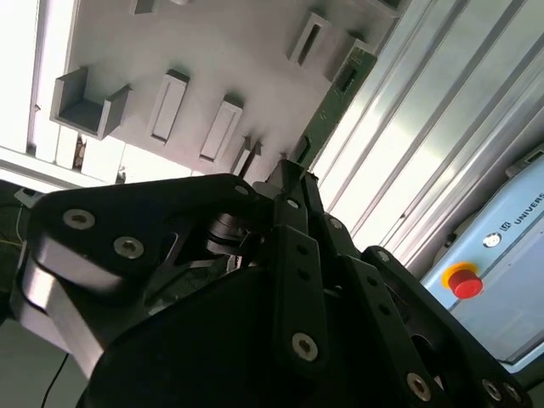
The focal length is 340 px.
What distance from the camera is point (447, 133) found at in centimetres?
30.7

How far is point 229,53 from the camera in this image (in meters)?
0.256

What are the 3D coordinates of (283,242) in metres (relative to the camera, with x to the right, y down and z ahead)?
(0.003, 0.011, 0.092)

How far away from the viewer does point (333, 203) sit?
0.344 meters

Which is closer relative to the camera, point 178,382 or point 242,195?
point 178,382

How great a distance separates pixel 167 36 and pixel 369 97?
16.9 cm

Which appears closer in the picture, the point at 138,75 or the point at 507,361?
the point at 138,75

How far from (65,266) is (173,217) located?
0.029 meters

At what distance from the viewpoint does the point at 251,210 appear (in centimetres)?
11.2

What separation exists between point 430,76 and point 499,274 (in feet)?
0.741

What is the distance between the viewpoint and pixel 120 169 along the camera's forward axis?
0.315 meters

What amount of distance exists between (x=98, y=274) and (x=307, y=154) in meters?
0.115

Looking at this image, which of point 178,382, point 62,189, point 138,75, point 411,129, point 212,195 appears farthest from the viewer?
point 62,189

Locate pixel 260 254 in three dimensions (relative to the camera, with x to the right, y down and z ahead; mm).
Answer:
(-3, 15, 99)

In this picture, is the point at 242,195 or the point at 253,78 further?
the point at 253,78

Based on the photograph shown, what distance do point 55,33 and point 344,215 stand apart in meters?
0.296

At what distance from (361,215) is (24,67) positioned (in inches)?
12.89

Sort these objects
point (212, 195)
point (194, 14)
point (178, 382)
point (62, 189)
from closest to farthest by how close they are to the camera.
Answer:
point (178, 382), point (212, 195), point (194, 14), point (62, 189)

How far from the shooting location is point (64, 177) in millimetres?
315

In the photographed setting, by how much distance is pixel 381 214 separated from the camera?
0.352 m

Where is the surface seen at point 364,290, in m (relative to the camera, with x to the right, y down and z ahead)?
(0.024, 0.023, 0.087)

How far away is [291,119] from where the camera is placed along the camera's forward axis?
285 millimetres

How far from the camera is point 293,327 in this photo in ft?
0.217
